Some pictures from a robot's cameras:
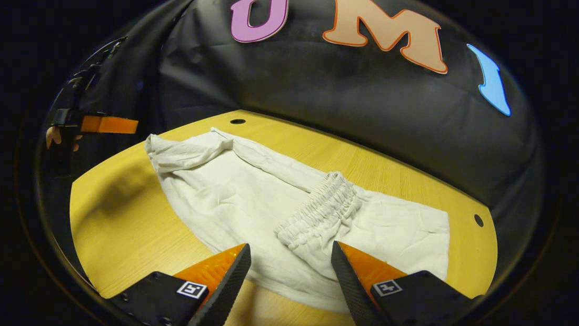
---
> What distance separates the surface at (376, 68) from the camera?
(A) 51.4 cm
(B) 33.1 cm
(B)
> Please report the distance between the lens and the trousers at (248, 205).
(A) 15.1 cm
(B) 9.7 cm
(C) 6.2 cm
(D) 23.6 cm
(D)
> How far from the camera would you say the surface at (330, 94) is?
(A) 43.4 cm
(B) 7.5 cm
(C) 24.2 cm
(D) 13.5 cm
(A)
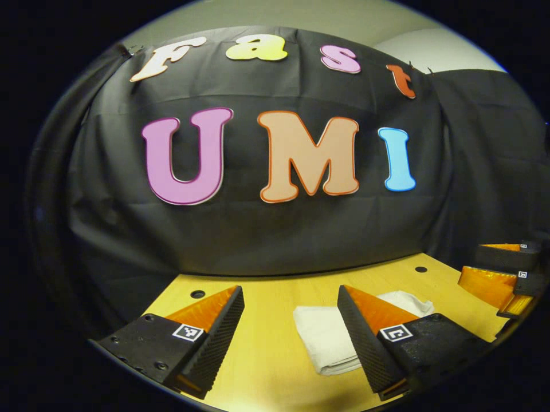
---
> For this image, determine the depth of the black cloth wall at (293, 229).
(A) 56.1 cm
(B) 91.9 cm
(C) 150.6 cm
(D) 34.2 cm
(A)
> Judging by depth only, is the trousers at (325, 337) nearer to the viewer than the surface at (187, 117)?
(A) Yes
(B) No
(A)
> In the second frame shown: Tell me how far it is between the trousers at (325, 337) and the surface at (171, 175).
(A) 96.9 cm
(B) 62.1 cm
(B)
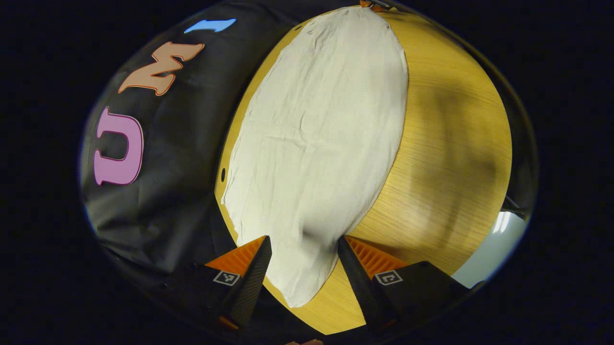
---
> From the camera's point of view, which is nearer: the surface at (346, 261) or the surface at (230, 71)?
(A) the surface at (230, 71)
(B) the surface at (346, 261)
(B)
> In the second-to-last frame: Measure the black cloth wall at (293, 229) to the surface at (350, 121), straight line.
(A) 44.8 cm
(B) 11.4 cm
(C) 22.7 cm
(A)
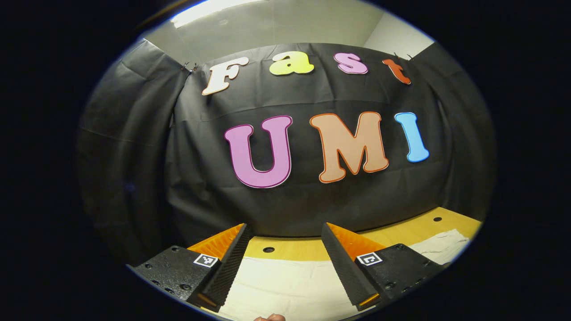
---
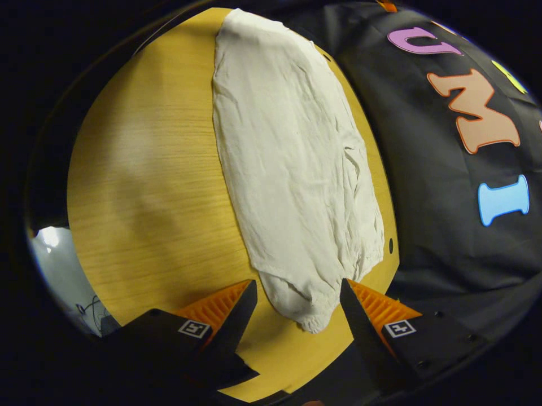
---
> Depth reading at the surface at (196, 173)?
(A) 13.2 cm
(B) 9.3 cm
(A)
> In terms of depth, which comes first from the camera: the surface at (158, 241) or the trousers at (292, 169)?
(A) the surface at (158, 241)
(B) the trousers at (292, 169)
(A)
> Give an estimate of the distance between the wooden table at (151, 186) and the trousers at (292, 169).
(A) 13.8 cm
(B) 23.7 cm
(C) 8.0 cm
(A)
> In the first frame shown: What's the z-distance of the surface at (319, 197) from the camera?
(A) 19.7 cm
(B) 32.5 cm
(A)
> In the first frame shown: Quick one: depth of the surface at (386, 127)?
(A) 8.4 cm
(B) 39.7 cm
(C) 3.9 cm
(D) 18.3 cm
(B)
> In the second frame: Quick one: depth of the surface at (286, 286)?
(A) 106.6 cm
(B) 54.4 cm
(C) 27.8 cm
(B)
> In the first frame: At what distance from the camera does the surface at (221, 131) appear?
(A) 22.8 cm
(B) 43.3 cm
(B)
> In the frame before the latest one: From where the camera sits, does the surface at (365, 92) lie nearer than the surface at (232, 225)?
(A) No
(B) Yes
(B)
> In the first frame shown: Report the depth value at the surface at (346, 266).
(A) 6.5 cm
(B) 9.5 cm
(B)
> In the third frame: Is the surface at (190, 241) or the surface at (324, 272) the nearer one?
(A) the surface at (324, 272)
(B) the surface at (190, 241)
(A)
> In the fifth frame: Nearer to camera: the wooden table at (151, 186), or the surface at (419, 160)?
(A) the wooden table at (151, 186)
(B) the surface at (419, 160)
(A)
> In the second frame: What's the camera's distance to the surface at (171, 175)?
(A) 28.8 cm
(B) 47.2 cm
(B)
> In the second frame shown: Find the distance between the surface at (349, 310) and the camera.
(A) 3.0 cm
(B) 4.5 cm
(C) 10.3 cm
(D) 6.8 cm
(C)
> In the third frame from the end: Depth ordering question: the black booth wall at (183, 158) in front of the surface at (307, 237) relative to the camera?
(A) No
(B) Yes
(A)
